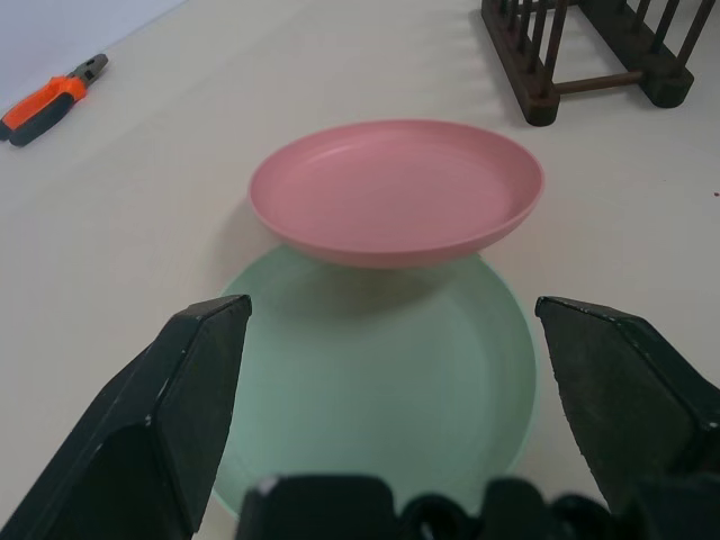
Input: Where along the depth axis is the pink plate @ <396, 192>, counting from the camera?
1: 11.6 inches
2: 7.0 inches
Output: 1
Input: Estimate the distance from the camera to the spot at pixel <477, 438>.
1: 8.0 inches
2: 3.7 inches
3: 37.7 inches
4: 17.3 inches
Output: 1
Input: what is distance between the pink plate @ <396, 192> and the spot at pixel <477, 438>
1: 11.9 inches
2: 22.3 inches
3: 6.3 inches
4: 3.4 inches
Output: 3
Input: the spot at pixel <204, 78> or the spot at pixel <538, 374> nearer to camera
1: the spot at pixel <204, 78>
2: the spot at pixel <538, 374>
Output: 2
